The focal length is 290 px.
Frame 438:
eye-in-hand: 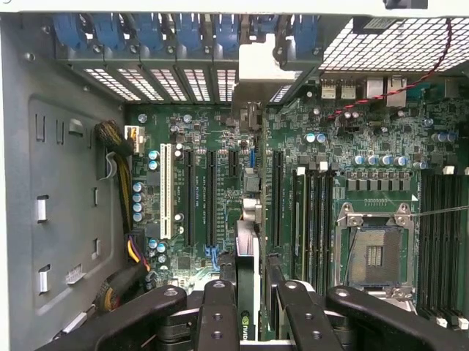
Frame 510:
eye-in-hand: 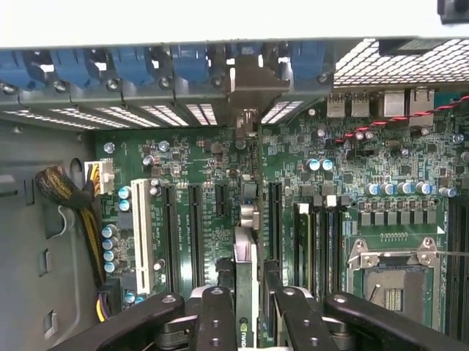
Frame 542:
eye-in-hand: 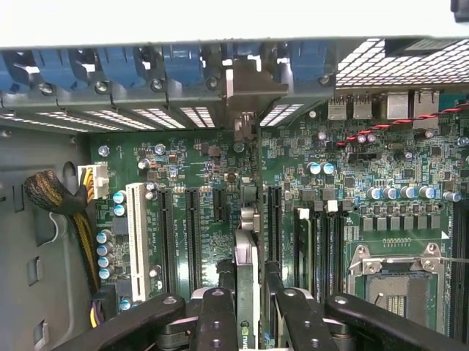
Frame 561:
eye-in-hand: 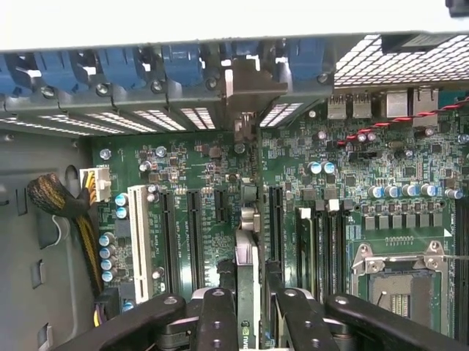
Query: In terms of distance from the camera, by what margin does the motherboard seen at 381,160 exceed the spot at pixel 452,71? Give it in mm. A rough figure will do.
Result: 58
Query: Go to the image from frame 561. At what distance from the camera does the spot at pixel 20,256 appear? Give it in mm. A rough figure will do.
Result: 148
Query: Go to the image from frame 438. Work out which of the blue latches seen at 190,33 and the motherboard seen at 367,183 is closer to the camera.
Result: blue latches
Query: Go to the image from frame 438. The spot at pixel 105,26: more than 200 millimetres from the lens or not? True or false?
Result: False.
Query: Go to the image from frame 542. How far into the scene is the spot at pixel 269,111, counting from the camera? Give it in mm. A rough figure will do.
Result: 137
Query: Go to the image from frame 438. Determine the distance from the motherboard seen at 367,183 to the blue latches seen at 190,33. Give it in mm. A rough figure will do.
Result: 206
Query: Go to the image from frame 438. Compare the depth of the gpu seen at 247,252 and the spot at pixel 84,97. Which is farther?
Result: spot at pixel 84,97
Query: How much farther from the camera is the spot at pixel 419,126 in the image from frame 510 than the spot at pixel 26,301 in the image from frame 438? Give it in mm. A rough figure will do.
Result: 73
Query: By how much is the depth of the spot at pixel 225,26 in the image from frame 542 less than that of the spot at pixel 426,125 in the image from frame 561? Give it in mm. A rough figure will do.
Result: 124
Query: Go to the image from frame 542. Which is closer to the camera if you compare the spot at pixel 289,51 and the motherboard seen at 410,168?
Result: spot at pixel 289,51
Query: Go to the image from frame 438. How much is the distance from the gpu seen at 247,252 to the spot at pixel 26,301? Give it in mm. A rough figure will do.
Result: 110
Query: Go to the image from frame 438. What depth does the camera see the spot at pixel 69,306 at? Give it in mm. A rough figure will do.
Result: 175
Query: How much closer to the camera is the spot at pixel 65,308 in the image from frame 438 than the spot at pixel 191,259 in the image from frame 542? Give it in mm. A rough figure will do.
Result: 46
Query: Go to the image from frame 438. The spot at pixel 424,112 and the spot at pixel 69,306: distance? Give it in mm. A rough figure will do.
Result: 330
